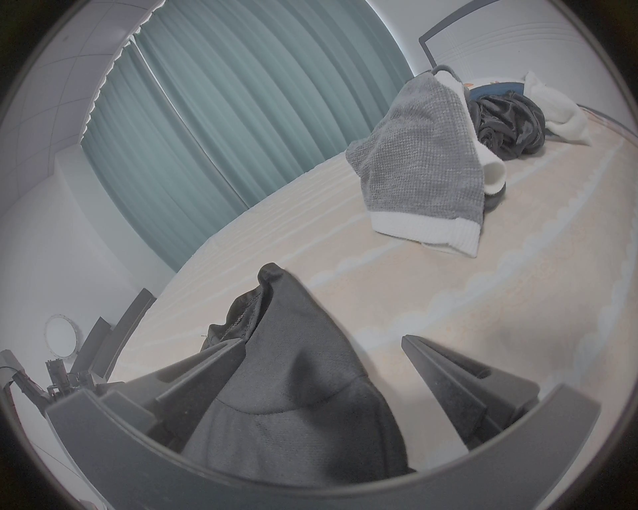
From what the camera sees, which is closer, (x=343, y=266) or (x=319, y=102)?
(x=343, y=266)

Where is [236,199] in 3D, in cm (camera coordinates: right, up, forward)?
(-74.8, 50.9, 143.5)

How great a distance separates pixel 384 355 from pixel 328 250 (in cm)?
13.5

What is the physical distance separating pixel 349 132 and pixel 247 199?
1014 mm

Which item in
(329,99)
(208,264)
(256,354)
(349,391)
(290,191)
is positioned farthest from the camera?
(329,99)

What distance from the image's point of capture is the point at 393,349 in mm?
89

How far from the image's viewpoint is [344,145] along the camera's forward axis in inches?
46.52

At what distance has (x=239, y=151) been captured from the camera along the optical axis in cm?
119.7

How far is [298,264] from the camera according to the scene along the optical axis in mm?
217

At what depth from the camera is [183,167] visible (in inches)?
48.34

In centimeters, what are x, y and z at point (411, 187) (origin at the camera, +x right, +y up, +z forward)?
(8.3, 6.0, 13.5)

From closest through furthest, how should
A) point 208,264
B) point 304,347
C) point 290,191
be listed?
point 304,347 < point 208,264 < point 290,191

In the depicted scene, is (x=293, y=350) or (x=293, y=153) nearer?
(x=293, y=350)

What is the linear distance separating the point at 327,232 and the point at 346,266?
0.276 feet

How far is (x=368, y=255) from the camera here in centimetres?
16.1

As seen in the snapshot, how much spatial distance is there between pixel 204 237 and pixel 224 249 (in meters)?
1.487

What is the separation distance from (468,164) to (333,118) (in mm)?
1348

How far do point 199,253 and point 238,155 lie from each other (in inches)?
33.70

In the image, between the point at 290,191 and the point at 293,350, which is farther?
the point at 290,191

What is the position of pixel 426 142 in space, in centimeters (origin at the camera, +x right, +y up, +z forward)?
(9.3, 9.7, 11.7)

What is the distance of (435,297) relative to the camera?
0.097 m

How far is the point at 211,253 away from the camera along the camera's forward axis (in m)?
0.662

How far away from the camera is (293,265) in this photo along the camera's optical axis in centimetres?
22.1
